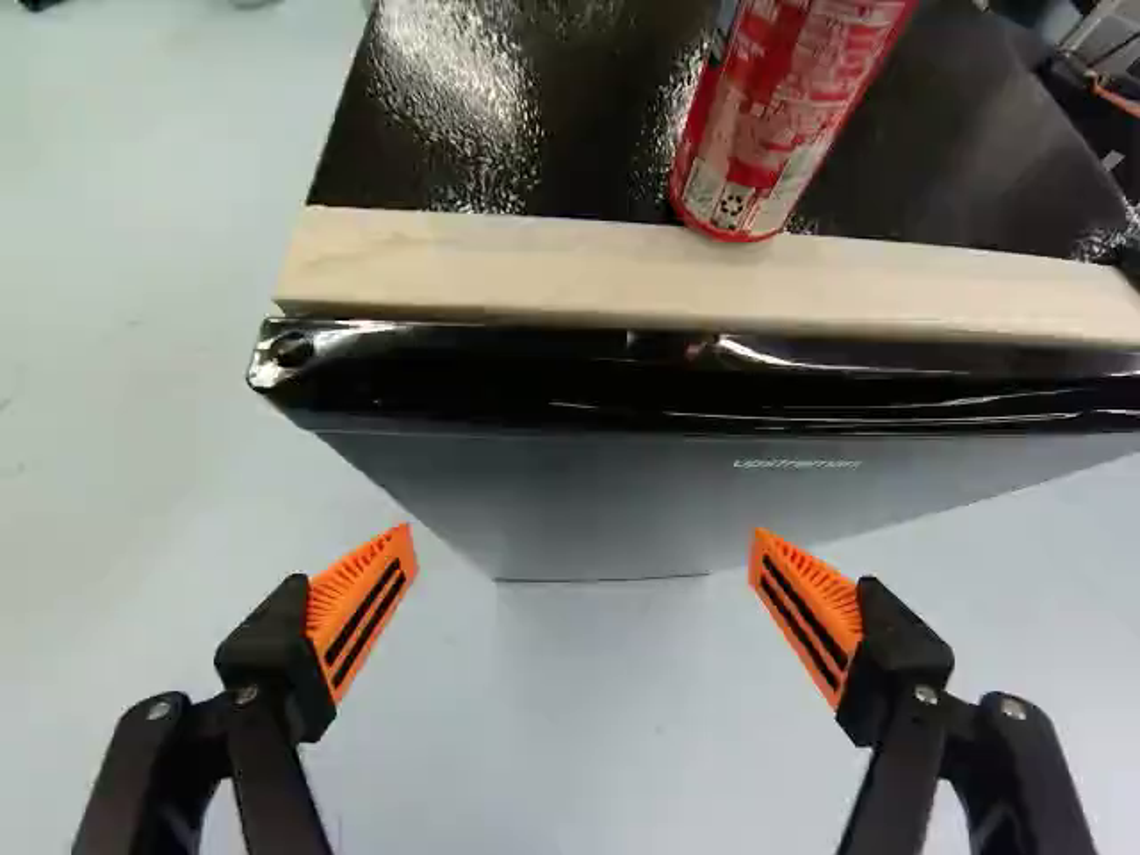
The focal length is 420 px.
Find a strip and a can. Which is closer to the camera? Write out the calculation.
Strip: at (535, 266), depth: about 19.0 cm
Can: at (786, 127), depth: about 14.7 cm
Comparison: 14.7 < 19.0
Answer: can
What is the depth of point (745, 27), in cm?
13.1
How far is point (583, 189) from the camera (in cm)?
20.9
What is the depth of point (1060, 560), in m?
1.01
